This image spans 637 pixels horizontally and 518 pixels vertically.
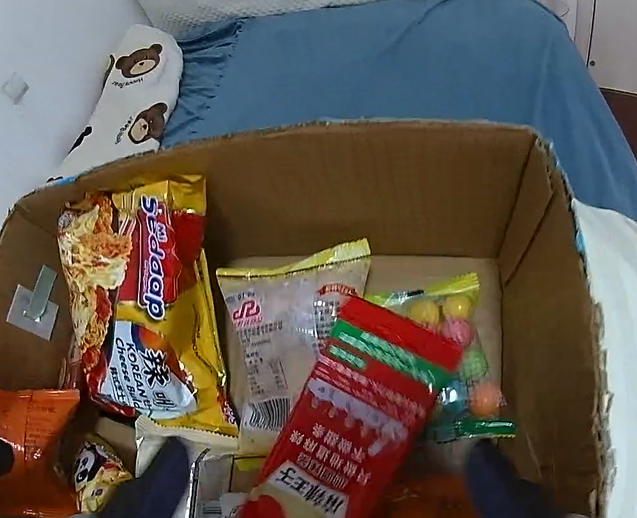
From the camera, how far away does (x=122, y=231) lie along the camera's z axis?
0.211m

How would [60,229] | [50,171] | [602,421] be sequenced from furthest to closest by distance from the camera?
[50,171], [60,229], [602,421]

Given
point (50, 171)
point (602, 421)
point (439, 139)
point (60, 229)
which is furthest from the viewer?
point (50, 171)

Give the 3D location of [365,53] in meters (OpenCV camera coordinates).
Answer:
(0.110, -0.516, 0.878)

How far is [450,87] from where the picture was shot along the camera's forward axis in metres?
0.769

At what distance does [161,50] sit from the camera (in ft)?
3.268

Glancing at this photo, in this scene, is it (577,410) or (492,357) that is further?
(492,357)

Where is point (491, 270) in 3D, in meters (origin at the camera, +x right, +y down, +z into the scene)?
(0.108, 0.004, 0.232)

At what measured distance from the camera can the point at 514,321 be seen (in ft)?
0.647

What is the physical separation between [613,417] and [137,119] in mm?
1097

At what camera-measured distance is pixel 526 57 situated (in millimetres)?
766

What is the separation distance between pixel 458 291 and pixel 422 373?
6.6 cm

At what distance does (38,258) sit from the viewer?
247mm

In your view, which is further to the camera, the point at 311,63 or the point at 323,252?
the point at 311,63

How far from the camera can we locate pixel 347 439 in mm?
175

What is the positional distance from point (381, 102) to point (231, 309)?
69.4 cm

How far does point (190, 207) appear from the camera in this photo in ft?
0.684

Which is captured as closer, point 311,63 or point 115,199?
point 115,199

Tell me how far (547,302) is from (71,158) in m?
1.112

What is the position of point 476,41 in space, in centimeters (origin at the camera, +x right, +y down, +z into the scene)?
(37.9, -56.4, 82.0)

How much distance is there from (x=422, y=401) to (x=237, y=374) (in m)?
0.118

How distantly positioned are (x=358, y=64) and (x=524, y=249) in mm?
819

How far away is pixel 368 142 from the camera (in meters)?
0.172
